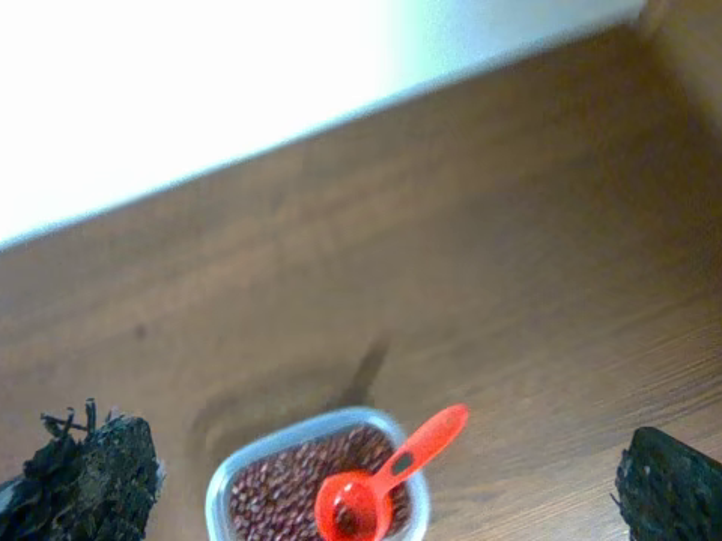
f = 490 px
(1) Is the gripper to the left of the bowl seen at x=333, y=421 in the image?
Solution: No
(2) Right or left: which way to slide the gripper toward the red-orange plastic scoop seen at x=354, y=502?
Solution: left
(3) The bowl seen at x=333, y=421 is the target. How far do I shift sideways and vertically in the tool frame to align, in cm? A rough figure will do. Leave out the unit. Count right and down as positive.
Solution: -5, 19
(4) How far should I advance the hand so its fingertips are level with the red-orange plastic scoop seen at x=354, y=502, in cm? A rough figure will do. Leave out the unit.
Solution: 20
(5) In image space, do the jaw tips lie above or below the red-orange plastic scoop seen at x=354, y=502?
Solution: Above
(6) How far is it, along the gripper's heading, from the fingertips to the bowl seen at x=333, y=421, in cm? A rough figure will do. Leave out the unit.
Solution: 22
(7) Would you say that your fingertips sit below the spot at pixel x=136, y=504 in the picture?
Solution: No
